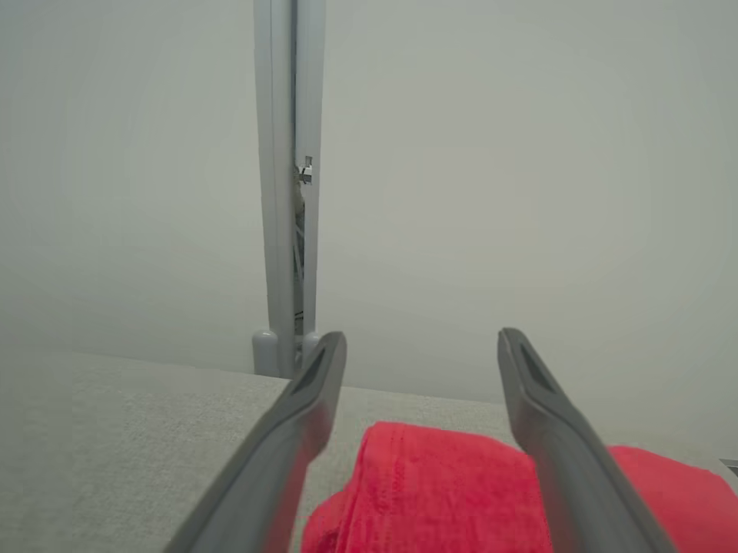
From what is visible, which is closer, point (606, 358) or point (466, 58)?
point (466, 58)

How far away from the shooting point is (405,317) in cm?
55.3

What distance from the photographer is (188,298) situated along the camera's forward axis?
0.582 meters

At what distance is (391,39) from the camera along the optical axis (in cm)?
40.7

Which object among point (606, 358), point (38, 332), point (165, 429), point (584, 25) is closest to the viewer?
point (165, 429)

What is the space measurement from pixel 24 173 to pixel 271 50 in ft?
1.253

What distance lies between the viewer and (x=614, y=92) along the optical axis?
0.380 m

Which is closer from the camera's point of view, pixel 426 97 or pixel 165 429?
pixel 165 429

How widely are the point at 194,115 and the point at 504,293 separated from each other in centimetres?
45.0

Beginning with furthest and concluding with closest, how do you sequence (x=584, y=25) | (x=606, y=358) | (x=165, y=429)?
(x=606, y=358) > (x=584, y=25) > (x=165, y=429)

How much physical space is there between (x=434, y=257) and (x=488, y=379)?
220 millimetres

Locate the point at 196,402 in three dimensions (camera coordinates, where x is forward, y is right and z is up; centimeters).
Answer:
(30.8, -13.3, -9.8)

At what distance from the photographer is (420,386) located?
0.600 meters

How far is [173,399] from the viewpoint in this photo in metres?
0.309

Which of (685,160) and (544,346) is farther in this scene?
(544,346)

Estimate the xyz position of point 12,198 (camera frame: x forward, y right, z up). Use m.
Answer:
(0.553, -0.490, 0.108)

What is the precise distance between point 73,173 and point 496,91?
54.4 centimetres

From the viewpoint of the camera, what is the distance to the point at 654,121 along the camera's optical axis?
38.3cm

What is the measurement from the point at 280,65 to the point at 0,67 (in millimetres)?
347

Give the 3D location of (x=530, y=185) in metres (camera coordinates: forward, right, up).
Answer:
(0.441, 0.195, 0.111)

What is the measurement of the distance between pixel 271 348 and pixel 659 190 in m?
0.569

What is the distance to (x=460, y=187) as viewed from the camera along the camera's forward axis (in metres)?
0.460

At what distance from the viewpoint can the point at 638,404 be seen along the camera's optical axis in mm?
540
